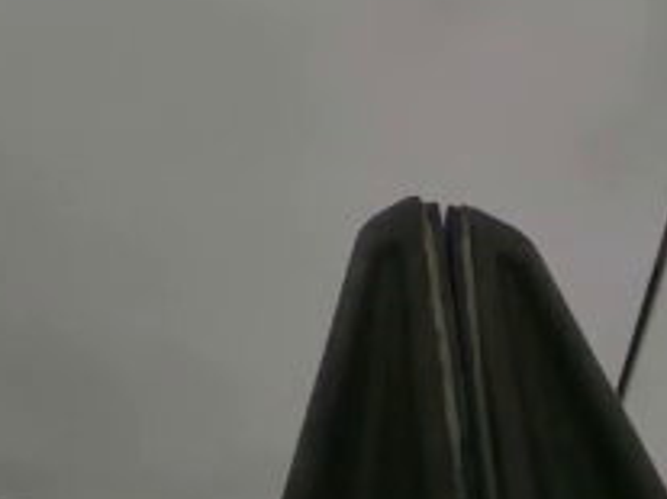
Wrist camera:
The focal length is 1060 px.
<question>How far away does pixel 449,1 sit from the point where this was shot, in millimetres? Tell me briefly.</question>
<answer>The distance from the camera to pixel 449,1 is 358 mm.</answer>
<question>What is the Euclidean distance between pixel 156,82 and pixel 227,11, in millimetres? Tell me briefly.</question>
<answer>distance from pixel 156,82 to pixel 227,11 is roughly 47 mm</answer>
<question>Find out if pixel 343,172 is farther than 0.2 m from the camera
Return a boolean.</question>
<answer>true</answer>
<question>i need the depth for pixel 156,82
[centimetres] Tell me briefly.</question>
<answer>Along the camera's viewing axis, pixel 156,82 is 40.3 cm out.</answer>
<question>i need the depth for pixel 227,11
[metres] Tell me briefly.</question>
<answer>Pixel 227,11 appears at a camera distance of 0.373 m.</answer>
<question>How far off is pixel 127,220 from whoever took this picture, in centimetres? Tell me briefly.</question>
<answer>From where the picture was taken, pixel 127,220 is about 46.9 cm away.</answer>
